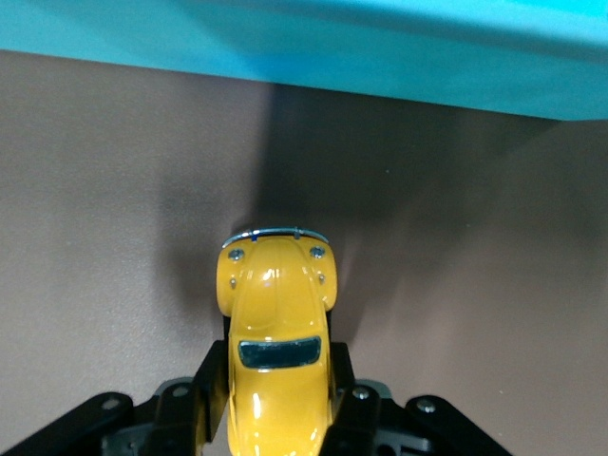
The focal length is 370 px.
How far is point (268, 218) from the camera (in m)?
0.163
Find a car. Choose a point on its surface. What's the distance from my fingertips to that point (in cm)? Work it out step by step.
Where the fingertips would meet: pixel (282, 363), depth ≈ 16.4 cm
Car: pixel (277, 280), depth ≈ 14.2 cm
Forward = object depth - fingertip depth = 14.2 - 16.4 = -2.2 cm
Right of the fingertips ≈ 0.0 cm
Down from the fingertips ≈ -4.0 cm
Distance = √(forward² + right² + down²) = √((-2.2)² + 0.0² + (-4.0)²) = 4.6 cm
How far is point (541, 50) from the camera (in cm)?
8.4
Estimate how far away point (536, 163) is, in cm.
17.3
